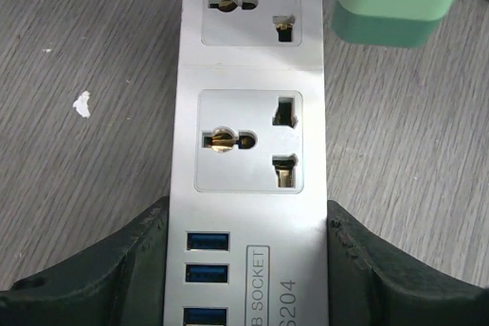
Determine whether the white power strip located at (x=244, y=315) is within 3 inches of the end-effector fingertips.
yep
